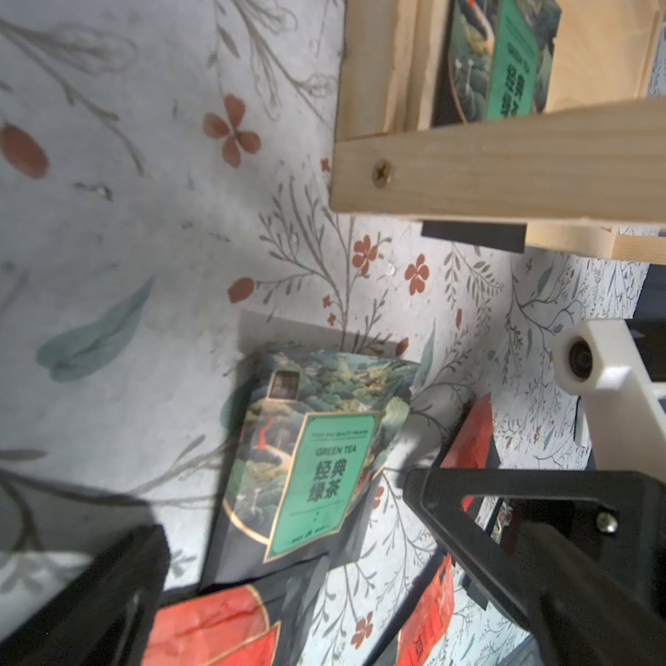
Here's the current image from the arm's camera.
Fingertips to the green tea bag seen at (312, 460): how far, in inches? 1.2
